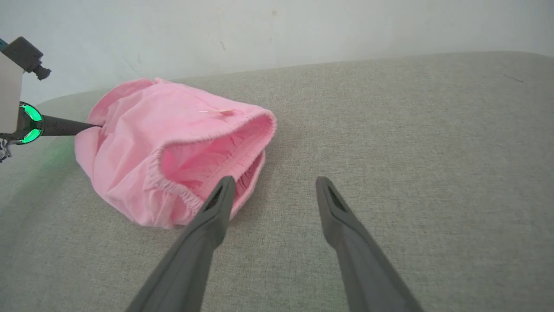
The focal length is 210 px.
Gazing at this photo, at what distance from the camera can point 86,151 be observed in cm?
23.7

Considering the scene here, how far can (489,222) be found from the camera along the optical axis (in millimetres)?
149

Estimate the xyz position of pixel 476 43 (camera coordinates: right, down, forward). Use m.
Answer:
(0.378, -0.213, 0.379)

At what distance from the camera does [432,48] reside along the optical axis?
402 mm

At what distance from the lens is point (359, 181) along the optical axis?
184mm

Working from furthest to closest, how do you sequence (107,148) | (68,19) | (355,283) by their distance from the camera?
1. (68,19)
2. (107,148)
3. (355,283)

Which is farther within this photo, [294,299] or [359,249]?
[294,299]

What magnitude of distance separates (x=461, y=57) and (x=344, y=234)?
37.0 cm

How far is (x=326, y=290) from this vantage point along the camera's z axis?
0.143 m

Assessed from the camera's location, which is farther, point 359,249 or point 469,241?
point 469,241

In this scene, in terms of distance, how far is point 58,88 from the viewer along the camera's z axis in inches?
25.32

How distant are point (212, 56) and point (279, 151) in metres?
0.381

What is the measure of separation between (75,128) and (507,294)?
434 millimetres

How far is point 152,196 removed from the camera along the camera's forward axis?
145mm

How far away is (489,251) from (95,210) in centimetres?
34.3

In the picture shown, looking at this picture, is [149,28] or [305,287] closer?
[305,287]

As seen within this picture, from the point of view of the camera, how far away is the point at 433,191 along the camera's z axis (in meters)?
0.170

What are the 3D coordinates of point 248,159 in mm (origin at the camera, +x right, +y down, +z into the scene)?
(-24, 3, 184)

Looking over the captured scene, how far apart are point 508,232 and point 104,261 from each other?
0.322 m

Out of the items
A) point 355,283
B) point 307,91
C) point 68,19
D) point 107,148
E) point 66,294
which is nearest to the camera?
point 355,283

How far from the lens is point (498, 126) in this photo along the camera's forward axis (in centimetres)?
20.0

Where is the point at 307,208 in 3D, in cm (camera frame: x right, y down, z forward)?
(2.6, 4.4, 17.7)

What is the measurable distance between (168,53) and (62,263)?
46.4 cm
